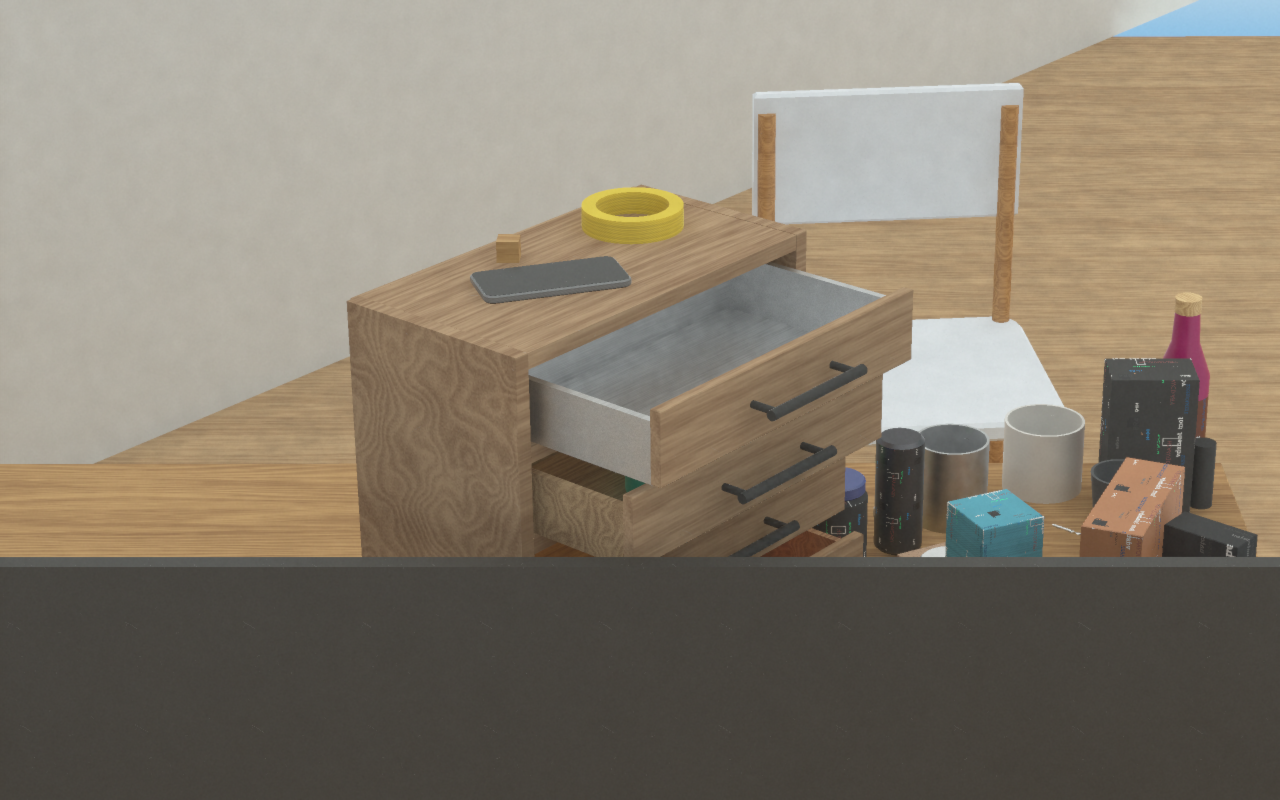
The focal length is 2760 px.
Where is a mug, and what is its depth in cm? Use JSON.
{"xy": [952, 469], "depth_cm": 305.4}
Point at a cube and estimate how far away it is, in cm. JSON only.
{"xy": [508, 248], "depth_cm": 275.3}
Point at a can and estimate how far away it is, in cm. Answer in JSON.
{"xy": [899, 491], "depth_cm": 300.3}
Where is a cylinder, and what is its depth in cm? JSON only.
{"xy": [1203, 473], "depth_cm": 311.6}
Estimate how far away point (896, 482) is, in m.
3.00
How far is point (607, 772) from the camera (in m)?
2.62
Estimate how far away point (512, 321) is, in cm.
261.8
